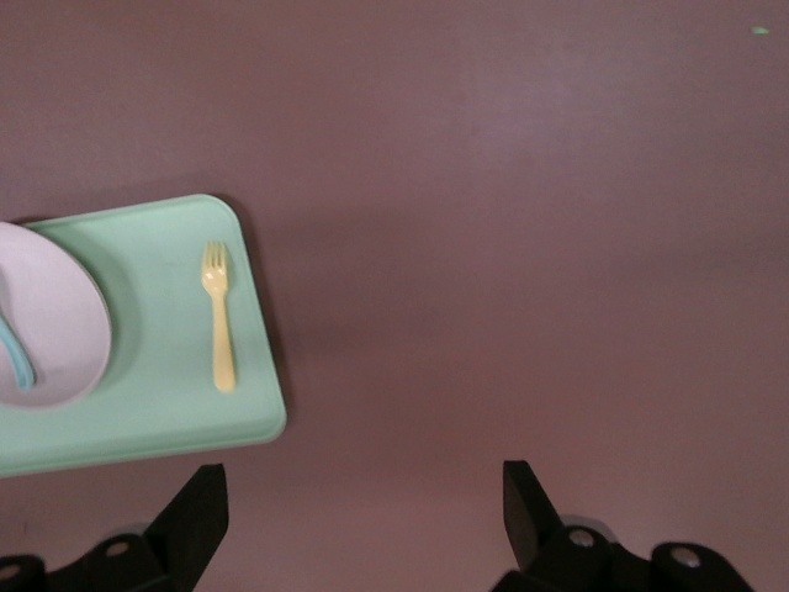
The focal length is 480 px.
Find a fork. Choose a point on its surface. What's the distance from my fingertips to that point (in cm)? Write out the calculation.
Where the fingertips would meet: pixel (366, 471), depth ≈ 16.4 cm
Fork: pixel (220, 331), depth ≈ 48.5 cm
Ahead = object depth − fingertip depth = 48.5 − 16.4 = 32.1 cm
Right of the fingertips ≈ -17.0 cm
Down from the fingertips ≈ -2.6 cm
Straight-line distance = √(ahead² + right² + down²) = √(32.1² + (-17.0)² + (-2.6)²) = 36.4 cm
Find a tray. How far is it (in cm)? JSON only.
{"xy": [186, 426], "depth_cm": 52.2}
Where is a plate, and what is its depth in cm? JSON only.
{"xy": [56, 334], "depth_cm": 48.7}
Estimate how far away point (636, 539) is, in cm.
54.5
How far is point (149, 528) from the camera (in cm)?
11.6
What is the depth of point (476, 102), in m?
0.419
